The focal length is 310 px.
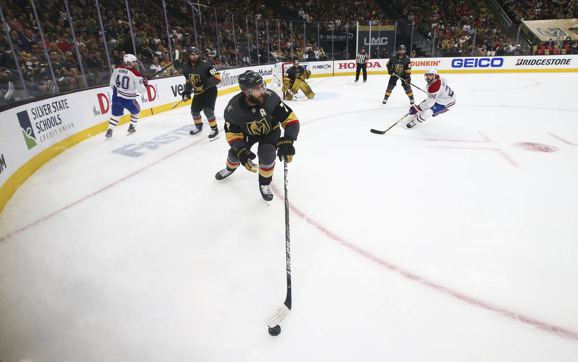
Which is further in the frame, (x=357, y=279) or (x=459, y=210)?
(x=459, y=210)

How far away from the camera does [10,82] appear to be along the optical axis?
13.0 ft

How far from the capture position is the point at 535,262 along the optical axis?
2.03 m

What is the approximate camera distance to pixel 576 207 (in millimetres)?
2670

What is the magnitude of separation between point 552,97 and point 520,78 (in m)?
4.35

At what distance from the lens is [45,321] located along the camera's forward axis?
5.54 ft

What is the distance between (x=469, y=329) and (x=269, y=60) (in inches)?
508

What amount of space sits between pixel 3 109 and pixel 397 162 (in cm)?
442

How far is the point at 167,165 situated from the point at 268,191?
1.71m

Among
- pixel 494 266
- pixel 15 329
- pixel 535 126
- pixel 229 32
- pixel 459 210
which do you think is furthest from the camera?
pixel 229 32

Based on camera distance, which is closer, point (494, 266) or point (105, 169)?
point (494, 266)

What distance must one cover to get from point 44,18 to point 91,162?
118 inches

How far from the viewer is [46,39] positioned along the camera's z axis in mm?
5145

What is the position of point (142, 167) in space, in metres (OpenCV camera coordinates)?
(-1.84, -0.17, 3.92)

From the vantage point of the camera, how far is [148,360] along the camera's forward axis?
1.47 metres

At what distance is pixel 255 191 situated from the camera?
10.5 ft

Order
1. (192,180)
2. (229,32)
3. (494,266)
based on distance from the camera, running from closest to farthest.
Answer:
(494,266), (192,180), (229,32)

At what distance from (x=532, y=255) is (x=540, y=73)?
14015 millimetres

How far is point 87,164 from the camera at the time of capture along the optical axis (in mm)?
4078

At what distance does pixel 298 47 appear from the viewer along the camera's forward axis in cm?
1451

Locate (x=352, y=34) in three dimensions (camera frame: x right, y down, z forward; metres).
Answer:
(3.13, -7.24, 15.40)

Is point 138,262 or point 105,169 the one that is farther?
point 105,169

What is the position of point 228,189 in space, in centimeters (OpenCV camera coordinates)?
(-63, 9, 324)
